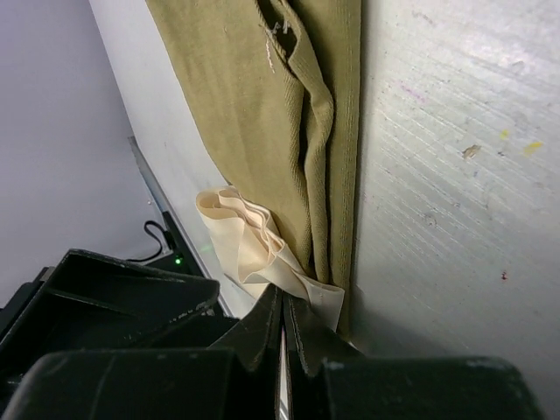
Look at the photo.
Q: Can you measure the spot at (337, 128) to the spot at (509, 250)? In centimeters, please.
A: 4.7 centimeters
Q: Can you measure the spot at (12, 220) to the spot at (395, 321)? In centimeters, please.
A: 71.6 centimeters
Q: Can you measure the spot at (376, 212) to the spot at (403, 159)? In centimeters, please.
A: 1.9 centimeters
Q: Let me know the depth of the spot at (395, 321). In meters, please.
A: 0.104 meters
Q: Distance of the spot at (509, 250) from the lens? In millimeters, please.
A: 62 millimeters
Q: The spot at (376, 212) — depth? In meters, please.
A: 0.092 meters
